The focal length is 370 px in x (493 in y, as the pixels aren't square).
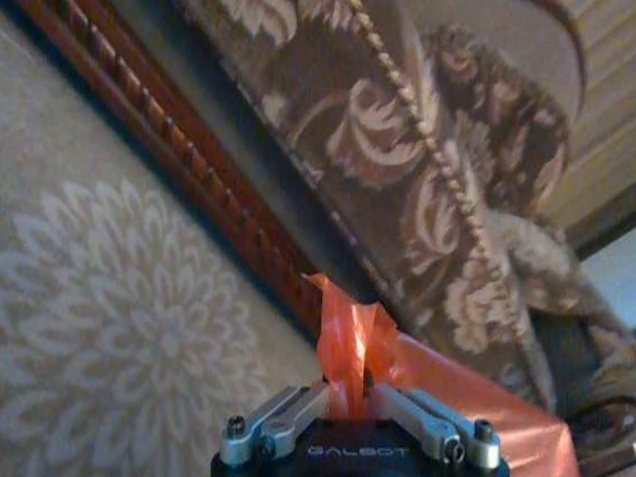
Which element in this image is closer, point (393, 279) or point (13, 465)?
point (13, 465)

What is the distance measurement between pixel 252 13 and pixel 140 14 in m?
0.18

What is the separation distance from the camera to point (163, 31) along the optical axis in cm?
50.9

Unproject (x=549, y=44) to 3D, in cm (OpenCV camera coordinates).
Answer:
(95.1, -59.7, 150.1)

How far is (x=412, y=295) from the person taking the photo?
64.4cm

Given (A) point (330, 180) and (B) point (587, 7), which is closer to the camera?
(A) point (330, 180)

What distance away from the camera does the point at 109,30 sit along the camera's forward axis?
49.6 cm

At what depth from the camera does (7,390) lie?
370 mm

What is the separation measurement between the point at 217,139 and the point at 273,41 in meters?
0.19

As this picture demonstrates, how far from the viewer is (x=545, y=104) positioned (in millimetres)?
1300

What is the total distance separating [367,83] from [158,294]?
39.2 centimetres

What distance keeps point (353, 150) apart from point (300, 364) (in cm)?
46.4

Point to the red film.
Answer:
(352,347)

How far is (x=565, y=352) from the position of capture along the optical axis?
1.09 meters

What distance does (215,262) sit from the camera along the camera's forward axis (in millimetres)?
724

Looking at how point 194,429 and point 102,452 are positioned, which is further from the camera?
point 194,429

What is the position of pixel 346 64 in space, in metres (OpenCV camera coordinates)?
(0.037, -0.166, 0.474)

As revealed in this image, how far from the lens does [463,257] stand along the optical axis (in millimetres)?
641
